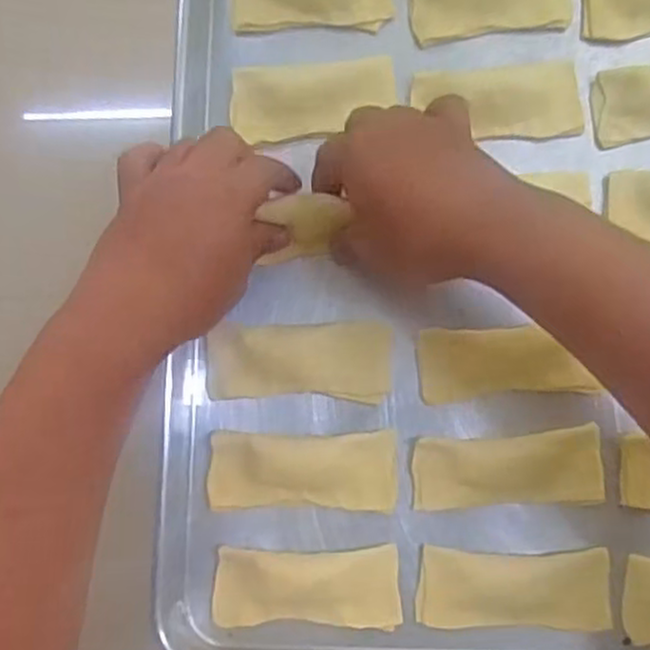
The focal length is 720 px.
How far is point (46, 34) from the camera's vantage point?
233.3 centimetres

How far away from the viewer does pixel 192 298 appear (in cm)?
36.4

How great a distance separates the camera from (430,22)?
1.518ft

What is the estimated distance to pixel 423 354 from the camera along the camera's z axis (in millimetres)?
432

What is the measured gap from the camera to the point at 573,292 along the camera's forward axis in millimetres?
313

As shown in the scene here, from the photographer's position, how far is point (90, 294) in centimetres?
35.2

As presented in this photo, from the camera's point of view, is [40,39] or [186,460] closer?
[186,460]

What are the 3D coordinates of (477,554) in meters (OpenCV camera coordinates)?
(0.090, 0.135, 0.419)

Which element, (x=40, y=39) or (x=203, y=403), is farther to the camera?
(x=40, y=39)

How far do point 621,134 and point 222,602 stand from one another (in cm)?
37.8

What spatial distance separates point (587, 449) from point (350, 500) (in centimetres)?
14.5

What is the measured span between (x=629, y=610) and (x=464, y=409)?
149 mm

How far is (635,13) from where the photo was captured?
45.3cm

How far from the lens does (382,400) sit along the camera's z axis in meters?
0.44

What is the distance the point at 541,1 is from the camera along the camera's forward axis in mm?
459

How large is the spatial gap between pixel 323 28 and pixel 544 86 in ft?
0.49

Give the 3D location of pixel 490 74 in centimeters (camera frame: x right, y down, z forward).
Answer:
(10.7, -16.1, 45.9)

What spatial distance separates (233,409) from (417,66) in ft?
0.82

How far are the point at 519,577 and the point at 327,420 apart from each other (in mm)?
144

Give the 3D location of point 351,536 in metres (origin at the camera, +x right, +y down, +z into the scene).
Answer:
(0.016, 0.128, 0.433)

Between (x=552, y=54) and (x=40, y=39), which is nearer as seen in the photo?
(x=552, y=54)
